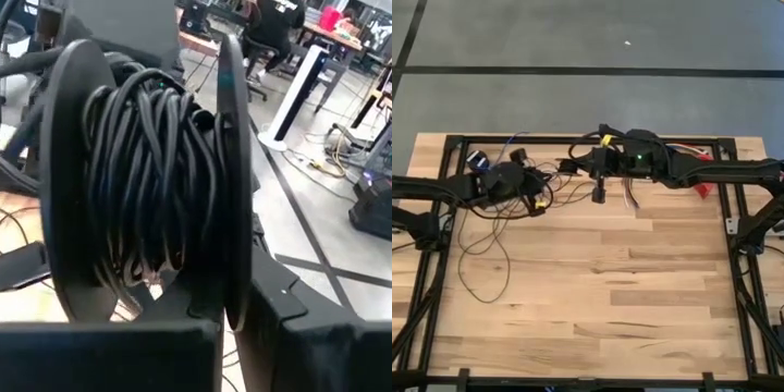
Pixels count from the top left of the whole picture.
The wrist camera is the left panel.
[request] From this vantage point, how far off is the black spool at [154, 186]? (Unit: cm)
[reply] From the viewpoint of this photo, the black spool at [154, 186] is 9.4 cm away.
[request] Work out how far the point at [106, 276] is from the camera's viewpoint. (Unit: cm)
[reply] The camera sees the point at [106, 276] at a depth of 9.8 cm.
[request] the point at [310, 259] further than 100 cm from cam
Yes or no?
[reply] Yes
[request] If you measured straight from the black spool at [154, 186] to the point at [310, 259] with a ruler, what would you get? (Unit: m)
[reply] The real-world distance between the black spool at [154, 186] and the point at [310, 259] is approximately 2.116 m.
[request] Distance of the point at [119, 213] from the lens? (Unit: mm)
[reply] From the viewpoint of this photo, the point at [119, 213] is 92 mm away.
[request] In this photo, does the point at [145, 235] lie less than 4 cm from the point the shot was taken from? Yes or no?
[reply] No
